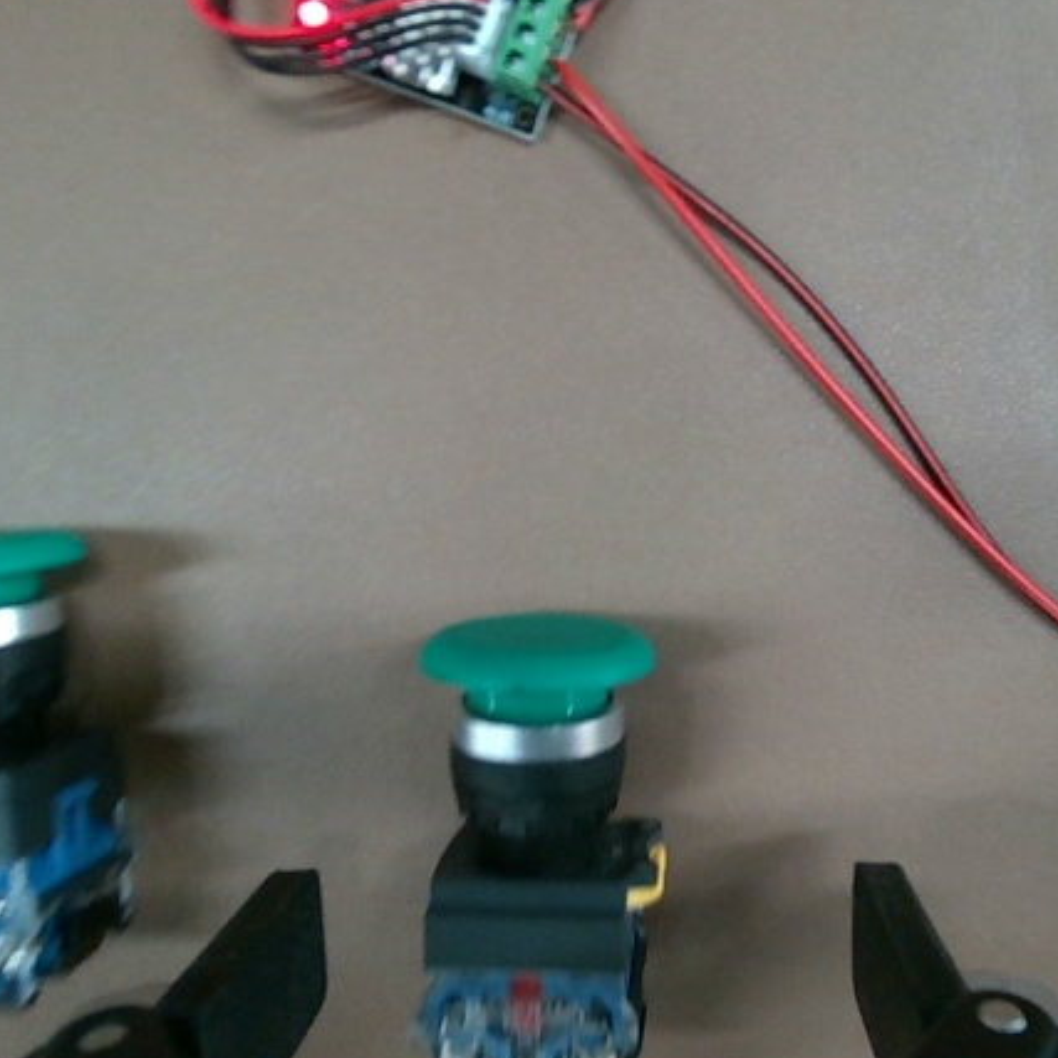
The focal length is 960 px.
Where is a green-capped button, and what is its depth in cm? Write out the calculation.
Position in the image: (541, 667)
Endpoints: (422, 668), (650, 668)
Size in the image = 650 − 422 = 228 px
Actual size ≈ 3.6 cm
Depth = focal length × actual size / size in the image = 960 × 3.6 / 228 = 15.2 cm
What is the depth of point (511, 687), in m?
0.150
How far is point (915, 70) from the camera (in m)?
0.172
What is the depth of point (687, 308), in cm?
17.5
